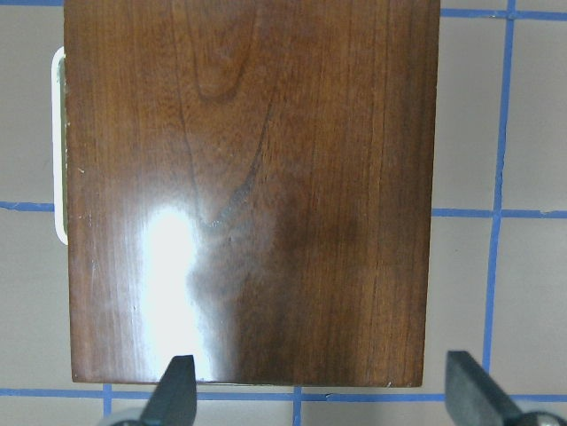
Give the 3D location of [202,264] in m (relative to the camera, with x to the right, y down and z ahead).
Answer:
(-0.060, 0.035, 0.294)

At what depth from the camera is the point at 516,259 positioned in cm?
52.1

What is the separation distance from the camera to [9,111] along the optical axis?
1.615ft

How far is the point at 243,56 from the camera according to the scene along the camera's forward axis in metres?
0.283

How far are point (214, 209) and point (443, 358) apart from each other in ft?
1.295

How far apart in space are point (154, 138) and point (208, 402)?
37.7 centimetres

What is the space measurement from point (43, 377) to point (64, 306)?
0.317 ft

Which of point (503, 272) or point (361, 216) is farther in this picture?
point (503, 272)

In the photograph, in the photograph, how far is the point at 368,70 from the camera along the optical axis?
285 mm

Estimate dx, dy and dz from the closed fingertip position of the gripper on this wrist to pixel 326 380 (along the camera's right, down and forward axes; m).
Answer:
(0.018, 0.065, 0.144)

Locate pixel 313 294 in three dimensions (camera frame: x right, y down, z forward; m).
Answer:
(0.020, 0.058, 0.298)

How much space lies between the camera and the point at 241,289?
0.296 m

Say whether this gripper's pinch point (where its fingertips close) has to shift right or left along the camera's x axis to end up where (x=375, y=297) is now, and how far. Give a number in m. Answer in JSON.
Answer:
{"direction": "right", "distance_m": 0.053}

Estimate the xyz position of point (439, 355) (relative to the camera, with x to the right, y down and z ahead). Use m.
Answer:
(0.198, 0.181, 0.528)

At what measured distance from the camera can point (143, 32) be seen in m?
0.280

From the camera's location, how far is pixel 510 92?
1.653 feet

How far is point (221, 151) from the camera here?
288 millimetres

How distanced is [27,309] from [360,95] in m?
0.481

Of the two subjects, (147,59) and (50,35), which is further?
(50,35)

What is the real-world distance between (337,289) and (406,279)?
0.166 ft

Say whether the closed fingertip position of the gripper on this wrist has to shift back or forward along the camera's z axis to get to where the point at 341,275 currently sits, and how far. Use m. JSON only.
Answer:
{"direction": "forward", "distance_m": 0.137}

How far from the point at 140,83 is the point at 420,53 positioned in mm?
195

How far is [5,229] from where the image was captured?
1.650 ft

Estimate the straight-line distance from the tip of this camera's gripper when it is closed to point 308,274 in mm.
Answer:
137

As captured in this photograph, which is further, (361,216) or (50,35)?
(50,35)
